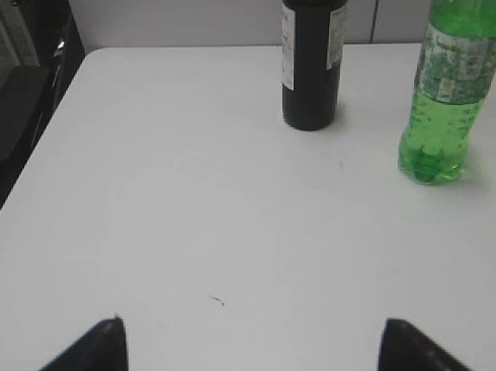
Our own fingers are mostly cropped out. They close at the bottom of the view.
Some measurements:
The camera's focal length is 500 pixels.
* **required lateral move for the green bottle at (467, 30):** right
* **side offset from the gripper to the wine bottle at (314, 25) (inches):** 2.3 to the right
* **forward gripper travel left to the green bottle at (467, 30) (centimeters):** 27.3
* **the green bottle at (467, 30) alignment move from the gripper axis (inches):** 6.0 to the right / 3.0 up
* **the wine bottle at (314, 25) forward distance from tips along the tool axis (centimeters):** 37.5
